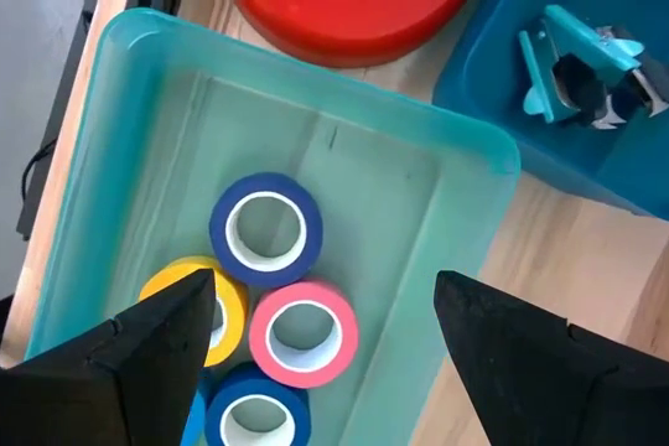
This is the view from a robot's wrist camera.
find the forward offset of the teal bin at (209,112) from the fingertips along the tool axis
In mm, please. Roughly is fine. Just the number. 143
What's the left-right and up-down distance between where the gripper is pointing and the teal bin at (209,112), in mm? Roughly is fine. left by 58 / up by 39
Is the blue bin at (615,166) higher or lower than the gripper's aim point in the wrist camera, and by what distance, in mm? Roughly is fine. up by 12
Along the gripper's pointing direction, would the blue bin at (615,166) lie beyond a 68 millimetres advance? Yes.
